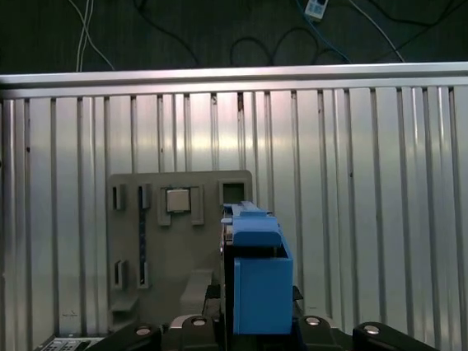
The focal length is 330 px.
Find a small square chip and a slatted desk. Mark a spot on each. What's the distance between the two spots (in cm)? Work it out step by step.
Small square chip: at (179, 199), depth: about 46.4 cm
Slatted desk: at (379, 179), depth: about 48.8 cm
Gap across the image: about 29.7 cm
Depth gap = 48.8 - 46.4 = 2.4 cm
Straight-line distance = sqrt(gap across the image^2 + depth gap^2) = sqrt(29.7^2 + 2.4^2) = 29.8 cm
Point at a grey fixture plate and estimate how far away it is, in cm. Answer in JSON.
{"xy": [132, 220], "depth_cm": 47.0}
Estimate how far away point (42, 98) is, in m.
0.486
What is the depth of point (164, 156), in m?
0.485
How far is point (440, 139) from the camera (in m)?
0.490
